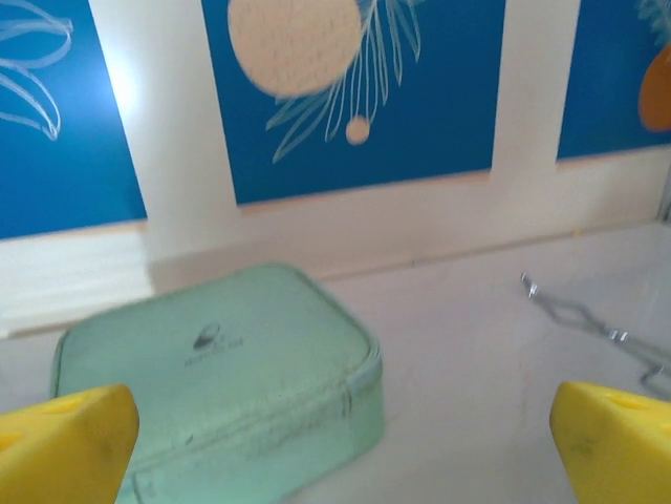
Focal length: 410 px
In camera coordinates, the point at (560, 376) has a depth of 16.7 inches.
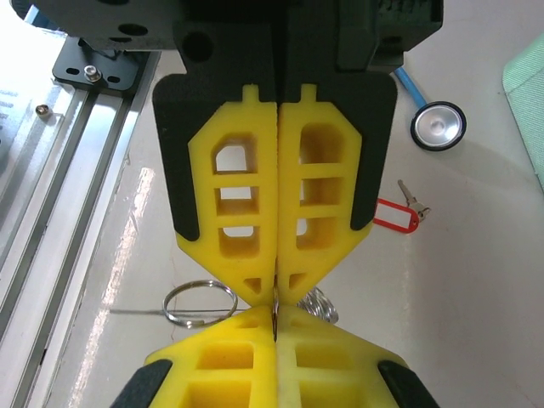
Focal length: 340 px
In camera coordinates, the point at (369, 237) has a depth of 10.9 inches.
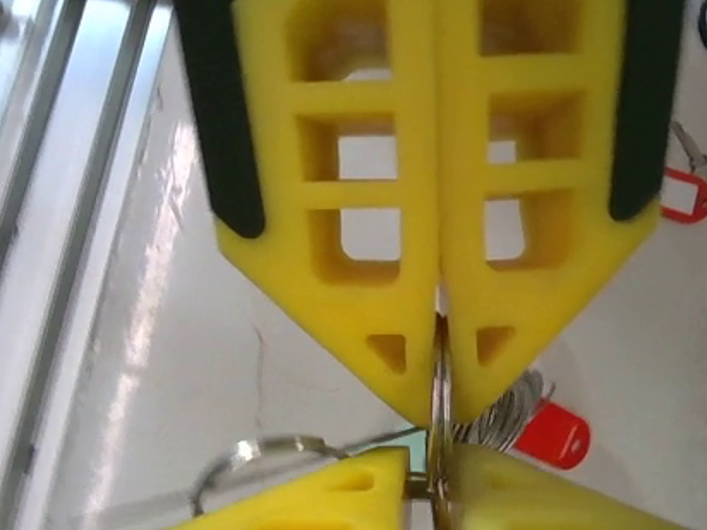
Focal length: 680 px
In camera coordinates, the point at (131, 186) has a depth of 11.5 inches.
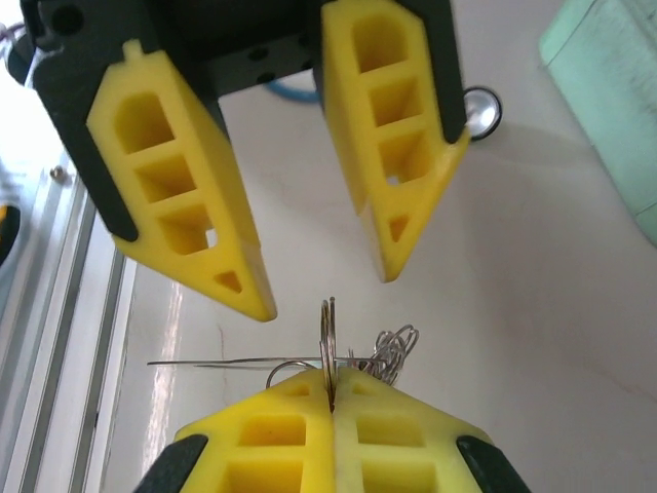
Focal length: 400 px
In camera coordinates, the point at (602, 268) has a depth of 12.1 inches.
